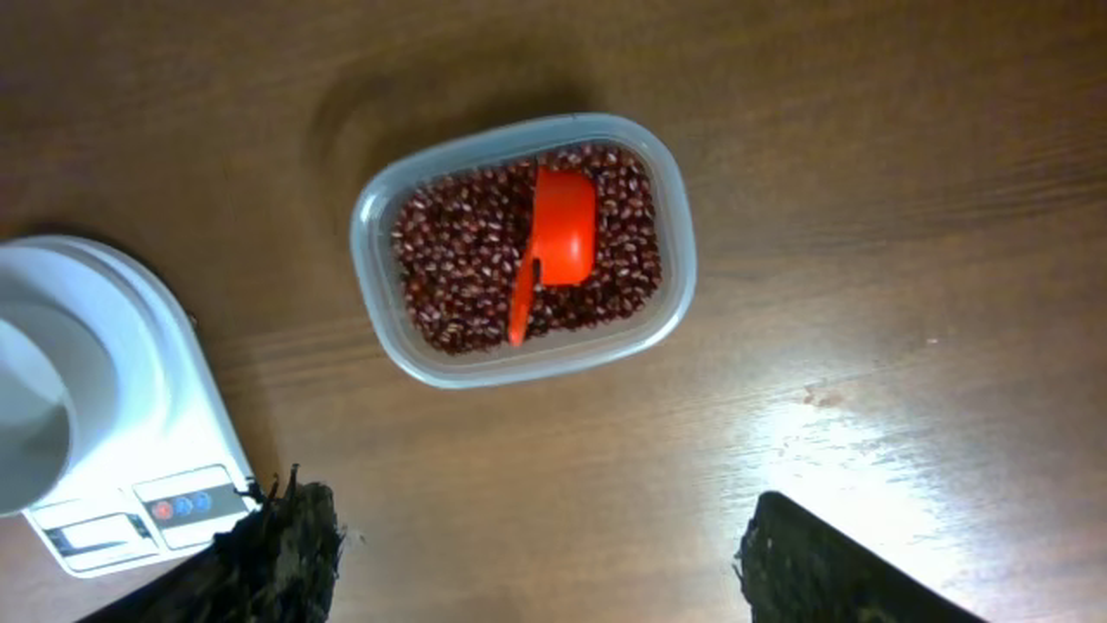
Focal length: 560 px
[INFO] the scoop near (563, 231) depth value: 27.0 centimeters
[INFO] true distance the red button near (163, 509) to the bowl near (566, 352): 29.8 centimeters
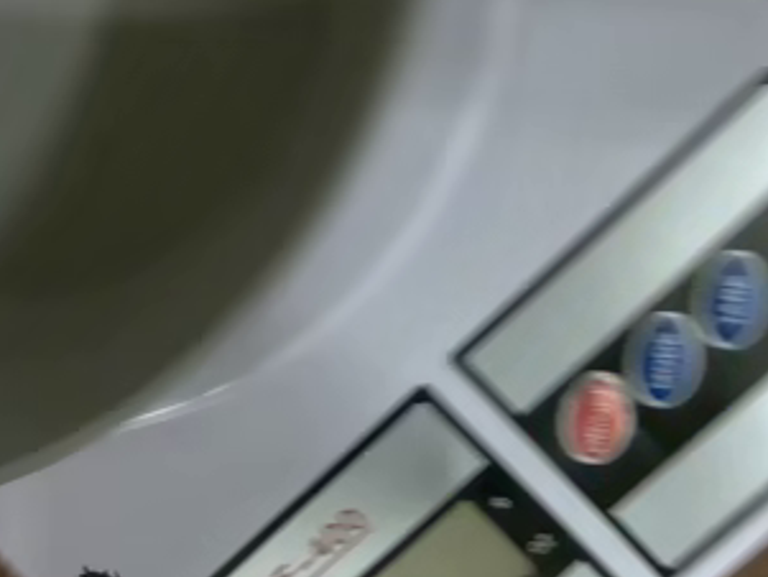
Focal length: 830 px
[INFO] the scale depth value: 13.5 centimeters
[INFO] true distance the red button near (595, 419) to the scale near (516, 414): 1.3 centimeters
